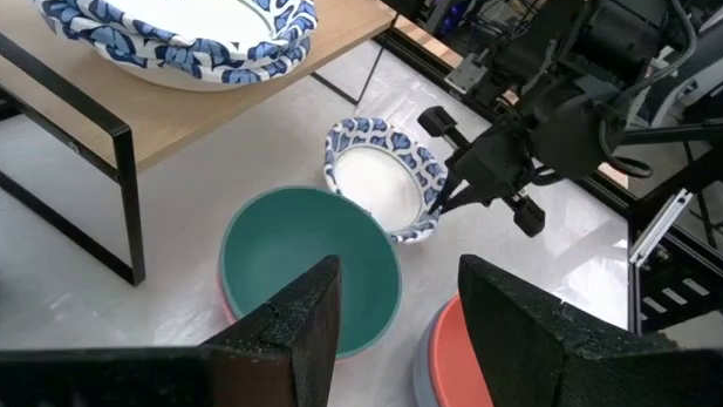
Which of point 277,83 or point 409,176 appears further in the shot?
point 409,176

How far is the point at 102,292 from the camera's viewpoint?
30.6 cm

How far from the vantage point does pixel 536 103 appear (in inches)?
13.70

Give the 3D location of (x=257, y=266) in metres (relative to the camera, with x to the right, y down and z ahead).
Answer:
(-0.087, 0.053, 0.316)

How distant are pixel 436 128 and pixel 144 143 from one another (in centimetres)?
29.6

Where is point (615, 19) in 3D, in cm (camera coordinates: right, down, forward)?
(22.7, -16.4, 33.3)

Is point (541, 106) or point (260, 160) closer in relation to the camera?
point (541, 106)

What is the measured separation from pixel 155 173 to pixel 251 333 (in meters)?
0.383

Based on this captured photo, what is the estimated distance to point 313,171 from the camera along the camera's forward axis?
0.480 metres

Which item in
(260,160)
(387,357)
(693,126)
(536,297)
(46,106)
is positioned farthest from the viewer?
(693,126)

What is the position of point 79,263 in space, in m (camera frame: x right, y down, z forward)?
(-0.232, 0.049, 0.312)

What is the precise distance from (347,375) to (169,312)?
16.4cm

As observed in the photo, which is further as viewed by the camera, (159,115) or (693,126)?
(693,126)

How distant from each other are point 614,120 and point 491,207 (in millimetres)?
282

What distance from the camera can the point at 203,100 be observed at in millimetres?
276

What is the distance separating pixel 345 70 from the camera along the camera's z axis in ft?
2.093

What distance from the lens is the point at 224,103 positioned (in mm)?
282

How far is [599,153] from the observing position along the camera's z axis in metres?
0.317

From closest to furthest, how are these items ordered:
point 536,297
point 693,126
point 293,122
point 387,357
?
point 536,297 < point 387,357 < point 293,122 < point 693,126

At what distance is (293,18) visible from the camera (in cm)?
30.3

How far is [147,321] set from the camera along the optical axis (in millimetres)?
306

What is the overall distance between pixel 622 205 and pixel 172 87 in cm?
76.3

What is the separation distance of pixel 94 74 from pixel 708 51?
2529mm
